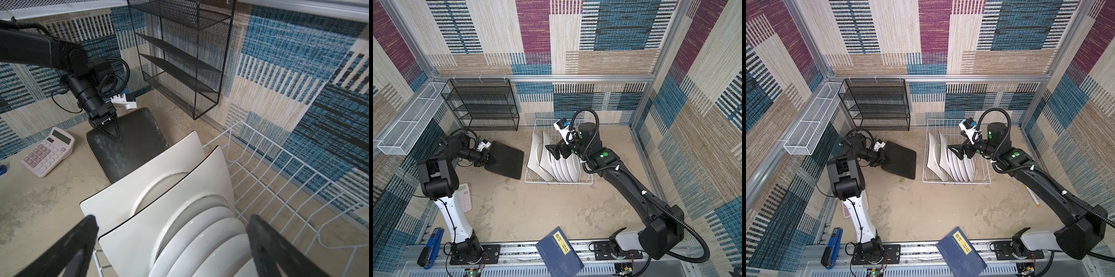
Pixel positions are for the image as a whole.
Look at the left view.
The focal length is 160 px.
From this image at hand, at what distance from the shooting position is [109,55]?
2.044 ft

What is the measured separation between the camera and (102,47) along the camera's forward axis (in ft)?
1.921

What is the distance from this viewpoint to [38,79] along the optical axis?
1.638ft

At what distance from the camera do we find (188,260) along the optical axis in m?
0.199

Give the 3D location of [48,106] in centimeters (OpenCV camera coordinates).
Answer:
(-52.5, -11.6, 55.8)

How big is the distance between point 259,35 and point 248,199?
0.401 m

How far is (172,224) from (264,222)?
151mm

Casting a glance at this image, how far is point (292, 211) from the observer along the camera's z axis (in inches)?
16.66

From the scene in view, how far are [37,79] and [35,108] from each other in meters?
0.102

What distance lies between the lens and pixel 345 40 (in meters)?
0.315

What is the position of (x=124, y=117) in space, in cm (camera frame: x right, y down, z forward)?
(-18.2, -5.9, 45.9)

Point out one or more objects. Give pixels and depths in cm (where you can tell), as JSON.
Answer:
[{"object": "calculator", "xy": [49, 151], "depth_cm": 48.3}, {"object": "square plate", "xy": [130, 144], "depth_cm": 45.2}, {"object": "white wire dish rack", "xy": [290, 182]}]

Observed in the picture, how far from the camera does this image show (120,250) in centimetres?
18.3

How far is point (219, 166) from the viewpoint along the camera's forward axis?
266mm

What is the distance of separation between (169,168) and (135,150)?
0.778 ft

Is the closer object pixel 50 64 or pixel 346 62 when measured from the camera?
pixel 50 64

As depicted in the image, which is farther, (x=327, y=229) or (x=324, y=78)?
(x=327, y=229)

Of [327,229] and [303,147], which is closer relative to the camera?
[327,229]
